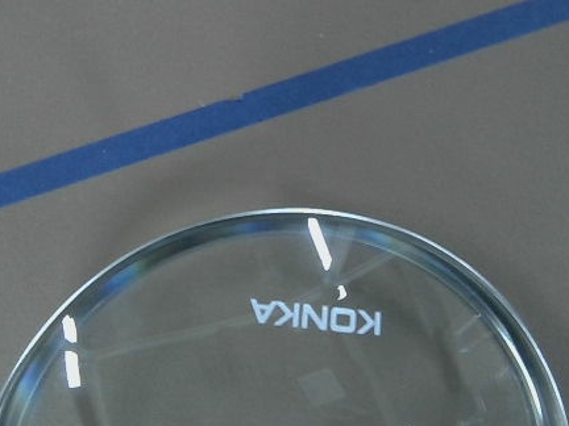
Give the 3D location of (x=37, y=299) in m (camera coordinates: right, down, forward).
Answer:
(-0.081, 0.028, 0.198)

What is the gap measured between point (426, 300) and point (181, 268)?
0.265ft

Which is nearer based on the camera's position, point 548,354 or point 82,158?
point 82,158

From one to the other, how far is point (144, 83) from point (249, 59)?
3.4 centimetres

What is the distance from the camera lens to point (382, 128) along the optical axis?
0.199 m

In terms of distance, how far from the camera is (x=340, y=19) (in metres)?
0.192

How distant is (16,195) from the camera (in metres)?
0.191

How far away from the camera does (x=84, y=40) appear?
0.185m

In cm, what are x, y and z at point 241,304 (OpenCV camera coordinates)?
(-1.4, 3.0, 20.0)

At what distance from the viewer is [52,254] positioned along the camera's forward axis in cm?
19.6

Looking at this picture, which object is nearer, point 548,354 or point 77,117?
point 77,117

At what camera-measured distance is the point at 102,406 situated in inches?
7.87

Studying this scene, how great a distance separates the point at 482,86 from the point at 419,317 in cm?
7.8

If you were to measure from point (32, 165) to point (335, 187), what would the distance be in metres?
0.097

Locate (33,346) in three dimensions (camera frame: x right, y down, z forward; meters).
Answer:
(-0.079, 0.042, 0.192)

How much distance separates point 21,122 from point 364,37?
0.111 metres

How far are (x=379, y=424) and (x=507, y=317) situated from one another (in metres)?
0.055

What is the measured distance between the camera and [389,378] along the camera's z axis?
20.5 centimetres

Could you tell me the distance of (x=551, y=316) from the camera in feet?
0.709

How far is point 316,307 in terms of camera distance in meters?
0.201
